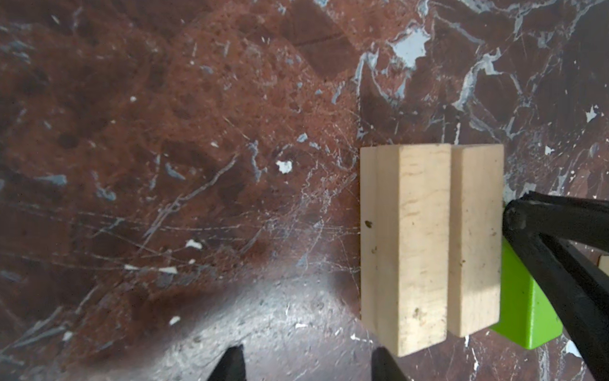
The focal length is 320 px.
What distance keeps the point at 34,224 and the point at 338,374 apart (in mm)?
128

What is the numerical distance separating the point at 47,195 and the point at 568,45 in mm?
268

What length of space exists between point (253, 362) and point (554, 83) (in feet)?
0.719

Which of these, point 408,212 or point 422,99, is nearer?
point 408,212

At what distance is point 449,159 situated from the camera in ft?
0.395

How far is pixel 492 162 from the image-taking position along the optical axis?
0.130m

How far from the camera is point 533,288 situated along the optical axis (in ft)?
0.501

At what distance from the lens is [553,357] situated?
0.728ft

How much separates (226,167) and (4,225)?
6.4 centimetres

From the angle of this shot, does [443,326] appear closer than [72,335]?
No

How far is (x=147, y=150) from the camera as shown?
106mm

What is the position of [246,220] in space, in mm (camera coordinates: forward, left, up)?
(121, 21, -10)

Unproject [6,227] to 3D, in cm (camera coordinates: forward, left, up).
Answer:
(9.4, 8.5, -1.0)

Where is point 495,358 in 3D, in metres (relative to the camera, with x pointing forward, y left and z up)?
(0.195, -0.117, -0.096)

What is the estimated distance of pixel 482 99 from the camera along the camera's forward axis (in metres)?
0.165

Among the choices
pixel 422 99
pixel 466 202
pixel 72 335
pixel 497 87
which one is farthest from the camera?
pixel 497 87

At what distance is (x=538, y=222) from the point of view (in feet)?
0.419

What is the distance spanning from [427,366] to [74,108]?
189 millimetres

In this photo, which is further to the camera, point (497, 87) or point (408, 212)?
point (497, 87)

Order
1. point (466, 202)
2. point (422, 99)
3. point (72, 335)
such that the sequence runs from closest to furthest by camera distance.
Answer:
point (72, 335) → point (466, 202) → point (422, 99)

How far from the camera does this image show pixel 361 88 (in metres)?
0.135

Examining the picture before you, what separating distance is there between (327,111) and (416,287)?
7.3cm

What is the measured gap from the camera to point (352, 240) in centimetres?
14.2
